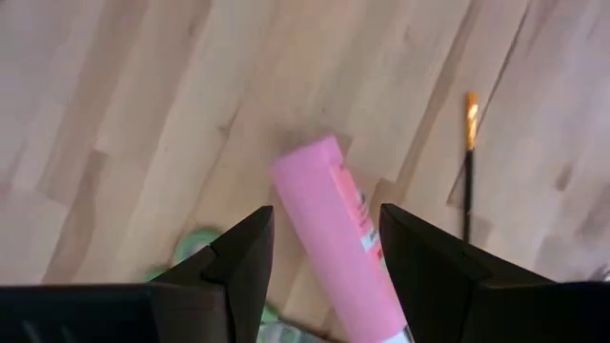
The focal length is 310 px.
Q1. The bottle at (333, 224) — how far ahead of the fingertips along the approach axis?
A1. approx. 74 millimeters

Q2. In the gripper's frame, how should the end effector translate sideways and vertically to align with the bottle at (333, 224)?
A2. right: 8 millimeters / down: 44 millimeters

